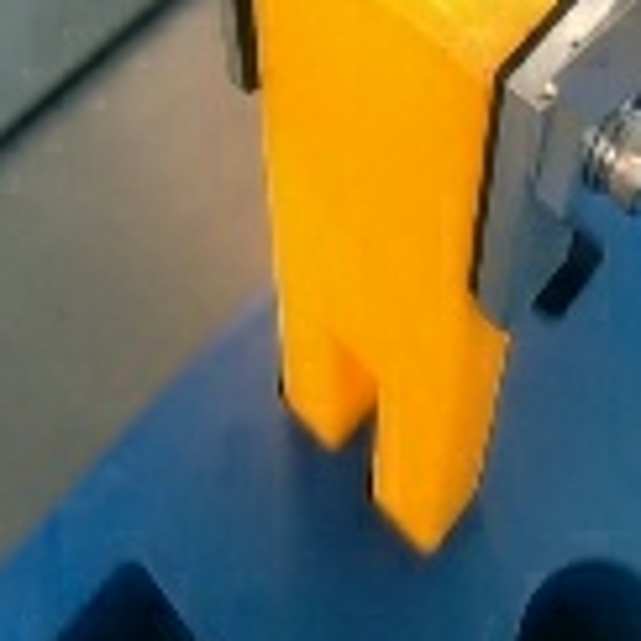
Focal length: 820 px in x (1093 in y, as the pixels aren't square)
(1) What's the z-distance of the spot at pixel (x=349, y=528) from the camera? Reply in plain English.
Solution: The camera sees the spot at pixel (x=349, y=528) at a depth of 20.2 cm.
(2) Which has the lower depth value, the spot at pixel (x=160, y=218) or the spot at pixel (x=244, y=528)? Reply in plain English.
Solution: Between the spot at pixel (x=160, y=218) and the spot at pixel (x=244, y=528), the one more in the foreground is the spot at pixel (x=244, y=528).
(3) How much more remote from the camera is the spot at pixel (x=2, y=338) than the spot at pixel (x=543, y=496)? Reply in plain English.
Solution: The distance from the camera to the spot at pixel (x=2, y=338) exceeds that to the spot at pixel (x=543, y=496) by 9.1 cm.
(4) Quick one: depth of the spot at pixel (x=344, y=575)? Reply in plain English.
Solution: The depth of the spot at pixel (x=344, y=575) is 19.7 cm.
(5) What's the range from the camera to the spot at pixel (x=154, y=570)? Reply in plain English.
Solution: The spot at pixel (x=154, y=570) appears at a camera distance of 20.0 cm.
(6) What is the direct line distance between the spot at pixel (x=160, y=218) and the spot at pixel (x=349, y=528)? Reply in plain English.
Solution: Measured in 3D, the distance from the spot at pixel (x=160, y=218) to the spot at pixel (x=349, y=528) is 14.8 cm.
